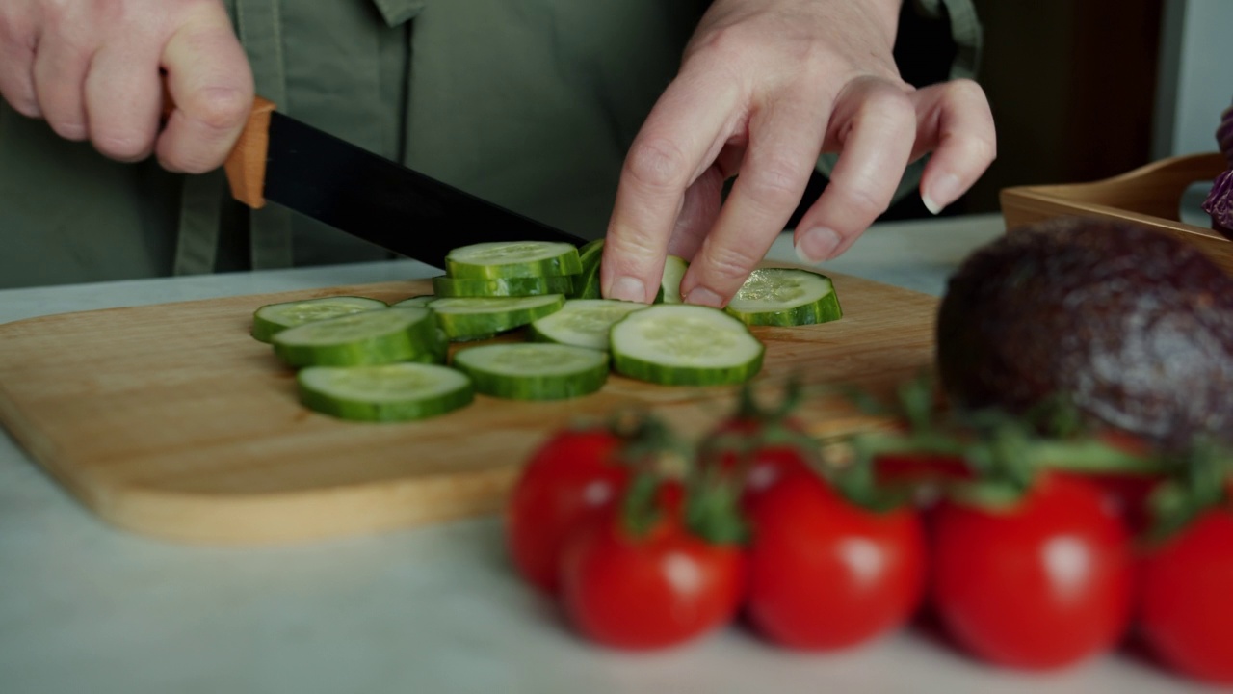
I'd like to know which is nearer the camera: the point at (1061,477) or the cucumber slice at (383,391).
the point at (1061,477)
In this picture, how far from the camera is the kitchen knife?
~687 mm
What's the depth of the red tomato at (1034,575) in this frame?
~381 mm
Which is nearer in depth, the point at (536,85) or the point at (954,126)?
the point at (954,126)
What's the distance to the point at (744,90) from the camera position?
~651 mm
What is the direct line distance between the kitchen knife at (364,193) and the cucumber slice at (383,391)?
~174 mm
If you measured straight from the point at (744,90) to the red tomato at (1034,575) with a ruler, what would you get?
~307 mm
